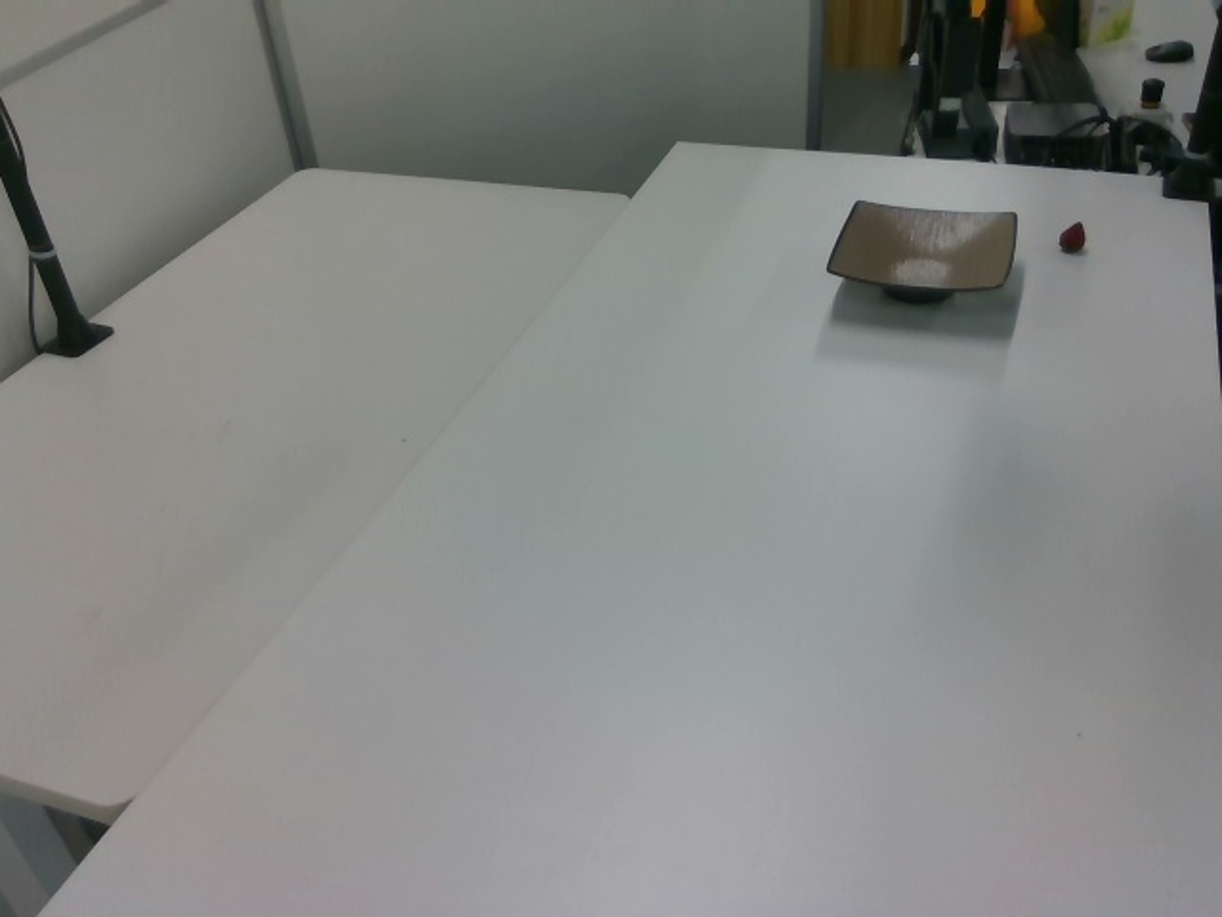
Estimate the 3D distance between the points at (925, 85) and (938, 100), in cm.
9.4
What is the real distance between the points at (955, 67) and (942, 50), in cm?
2.0
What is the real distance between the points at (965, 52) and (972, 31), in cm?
1.7
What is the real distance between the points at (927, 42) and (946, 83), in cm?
10.0
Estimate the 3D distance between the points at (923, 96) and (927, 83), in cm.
1.3
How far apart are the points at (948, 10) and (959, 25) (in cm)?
3.4
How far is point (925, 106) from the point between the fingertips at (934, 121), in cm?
4.4
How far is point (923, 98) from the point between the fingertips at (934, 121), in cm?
4.5
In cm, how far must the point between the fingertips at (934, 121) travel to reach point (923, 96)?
4.5
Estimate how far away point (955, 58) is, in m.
0.975
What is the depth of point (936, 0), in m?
1.034
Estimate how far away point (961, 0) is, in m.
0.982
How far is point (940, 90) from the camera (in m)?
1.005
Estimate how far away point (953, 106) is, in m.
1.011
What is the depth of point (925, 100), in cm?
110.7
